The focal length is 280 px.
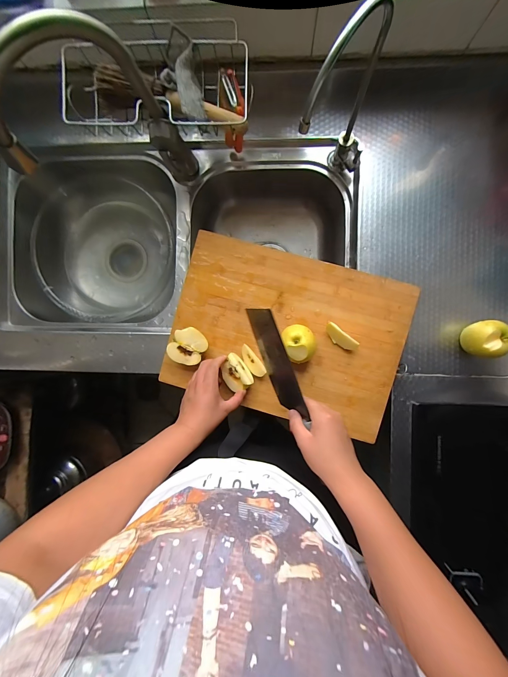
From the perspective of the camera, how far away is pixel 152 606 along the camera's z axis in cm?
16.4

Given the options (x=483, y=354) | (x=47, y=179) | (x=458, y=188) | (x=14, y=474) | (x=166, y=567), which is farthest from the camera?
(x=14, y=474)

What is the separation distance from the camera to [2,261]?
572 mm

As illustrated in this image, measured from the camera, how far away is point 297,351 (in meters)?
0.460

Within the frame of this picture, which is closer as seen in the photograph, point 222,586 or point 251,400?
point 222,586

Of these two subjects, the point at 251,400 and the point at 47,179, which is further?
the point at 47,179

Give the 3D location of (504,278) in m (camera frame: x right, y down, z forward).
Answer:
(0.619, -0.148, 0.691)

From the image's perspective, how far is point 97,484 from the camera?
330mm

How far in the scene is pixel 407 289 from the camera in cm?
49.7

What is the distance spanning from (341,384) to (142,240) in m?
0.593

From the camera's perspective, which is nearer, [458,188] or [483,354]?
[483,354]

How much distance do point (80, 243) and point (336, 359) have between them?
0.670 m

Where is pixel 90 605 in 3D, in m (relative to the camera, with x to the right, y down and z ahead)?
(-0.090, 0.147, 0.154)

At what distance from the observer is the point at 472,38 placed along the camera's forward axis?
1.419 ft

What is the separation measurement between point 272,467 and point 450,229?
1.699 feet

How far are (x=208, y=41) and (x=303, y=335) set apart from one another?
44.2 cm

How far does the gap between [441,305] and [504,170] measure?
0.485 meters

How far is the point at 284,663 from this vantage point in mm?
154

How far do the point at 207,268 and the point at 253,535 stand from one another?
1.398 ft

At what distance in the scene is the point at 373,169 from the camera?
517mm

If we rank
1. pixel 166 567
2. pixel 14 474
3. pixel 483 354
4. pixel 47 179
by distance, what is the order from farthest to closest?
pixel 14 474 > pixel 47 179 > pixel 483 354 > pixel 166 567

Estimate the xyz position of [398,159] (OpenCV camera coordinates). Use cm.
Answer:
(26.7, -33.1, 51.8)

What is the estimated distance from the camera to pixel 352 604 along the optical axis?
0.178 m
